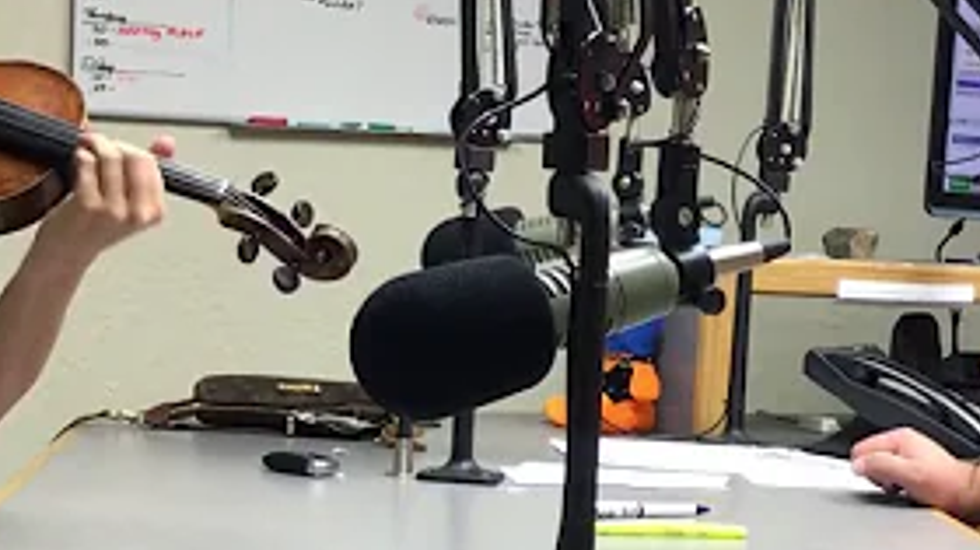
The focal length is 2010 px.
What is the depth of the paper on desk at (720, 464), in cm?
229.9
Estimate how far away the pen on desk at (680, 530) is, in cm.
178.8
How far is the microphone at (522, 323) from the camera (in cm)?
105.1
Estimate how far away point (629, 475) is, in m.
2.127
